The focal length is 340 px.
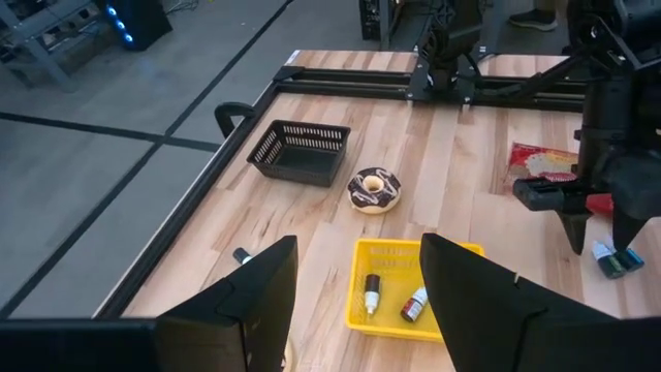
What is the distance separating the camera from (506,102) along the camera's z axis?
0.628m

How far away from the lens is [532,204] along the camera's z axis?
1.191 feet

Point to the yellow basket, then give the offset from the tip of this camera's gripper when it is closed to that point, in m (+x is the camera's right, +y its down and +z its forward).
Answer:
(414,300), offset (0.090, 0.117, 0.299)

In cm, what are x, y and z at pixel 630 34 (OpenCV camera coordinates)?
(26.6, -13.8, 29.6)

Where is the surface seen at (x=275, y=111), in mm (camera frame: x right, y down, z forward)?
(-128, -175, 749)

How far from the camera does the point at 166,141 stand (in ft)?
7.524

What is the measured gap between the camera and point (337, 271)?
1.544 feet

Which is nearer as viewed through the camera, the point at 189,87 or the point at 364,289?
the point at 364,289

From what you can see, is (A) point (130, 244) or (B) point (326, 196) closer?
(B) point (326, 196)

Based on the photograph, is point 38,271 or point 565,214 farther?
point 38,271

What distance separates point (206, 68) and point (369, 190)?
9.347ft

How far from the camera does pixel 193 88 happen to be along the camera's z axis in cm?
272.0

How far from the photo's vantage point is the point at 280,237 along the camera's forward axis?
52.5 cm

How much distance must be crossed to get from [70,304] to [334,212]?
1680 millimetres

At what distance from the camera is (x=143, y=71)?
10.153ft

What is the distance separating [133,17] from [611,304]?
166.38 inches

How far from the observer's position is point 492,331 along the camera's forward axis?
0.068 metres

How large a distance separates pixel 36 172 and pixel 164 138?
0.931m
